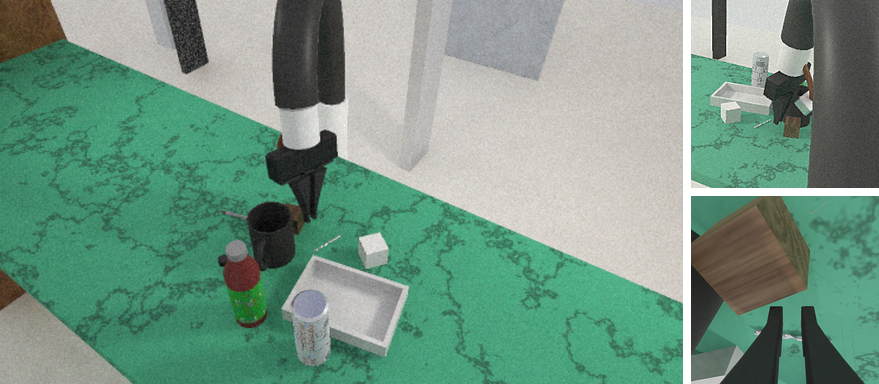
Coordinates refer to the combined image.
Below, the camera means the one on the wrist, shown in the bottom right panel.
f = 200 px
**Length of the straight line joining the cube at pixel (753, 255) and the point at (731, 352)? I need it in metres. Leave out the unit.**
0.125

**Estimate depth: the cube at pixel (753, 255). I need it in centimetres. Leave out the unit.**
8.4

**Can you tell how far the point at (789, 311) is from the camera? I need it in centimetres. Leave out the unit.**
15.4

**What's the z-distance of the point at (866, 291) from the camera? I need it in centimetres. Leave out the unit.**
13.4

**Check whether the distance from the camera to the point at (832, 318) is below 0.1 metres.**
No.

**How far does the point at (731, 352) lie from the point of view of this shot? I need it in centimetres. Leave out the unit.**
18.1

